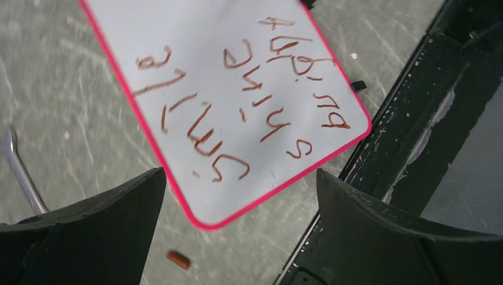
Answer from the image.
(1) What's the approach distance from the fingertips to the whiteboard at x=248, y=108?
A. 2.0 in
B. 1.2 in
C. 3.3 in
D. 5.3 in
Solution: D
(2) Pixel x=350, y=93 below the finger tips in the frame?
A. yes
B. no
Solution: B
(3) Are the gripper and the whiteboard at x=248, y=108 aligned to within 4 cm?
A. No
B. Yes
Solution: A
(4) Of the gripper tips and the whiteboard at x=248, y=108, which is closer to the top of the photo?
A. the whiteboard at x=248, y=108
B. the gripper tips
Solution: A
